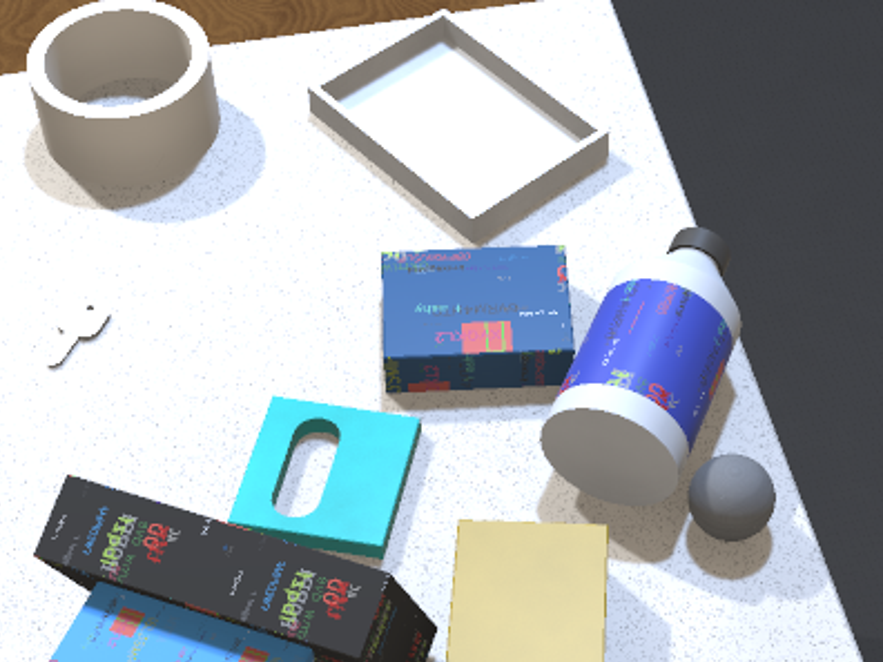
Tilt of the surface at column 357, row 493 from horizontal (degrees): 0
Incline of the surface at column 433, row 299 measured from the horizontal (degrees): 0
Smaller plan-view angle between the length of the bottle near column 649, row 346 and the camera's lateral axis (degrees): 68
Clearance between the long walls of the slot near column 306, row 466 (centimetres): 2.2
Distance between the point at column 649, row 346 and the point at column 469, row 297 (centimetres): 11.3
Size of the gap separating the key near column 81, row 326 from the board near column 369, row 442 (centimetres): 10.1
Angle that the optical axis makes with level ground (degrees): 49
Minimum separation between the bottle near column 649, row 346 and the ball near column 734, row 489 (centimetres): 0.5
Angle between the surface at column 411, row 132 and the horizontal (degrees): 0
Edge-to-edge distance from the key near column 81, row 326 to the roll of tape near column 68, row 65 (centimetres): 8.3
